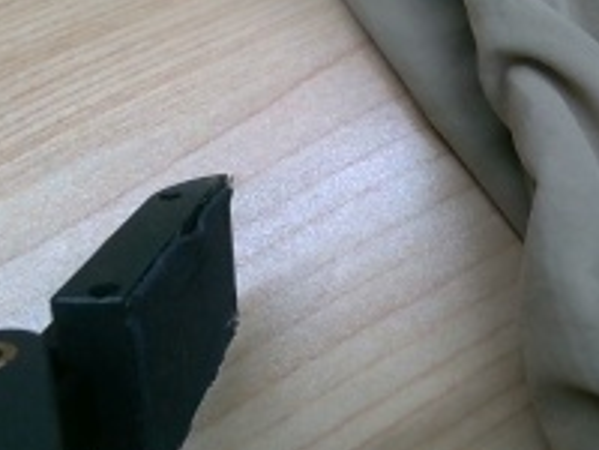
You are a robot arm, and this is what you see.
- distance from camera to the cloth at (552,124), in cm?
- 10.0 centimetres
- i need the depth for the spot at pixel (330,412)
(in cm)
- 10.9 centimetres
- What is the depth value of the spot at pixel (315,412), in cm?
- 10.9 centimetres
- Estimate how far from the lens the spot at pixel (22,7) is. (in cm)
- 14.2 centimetres
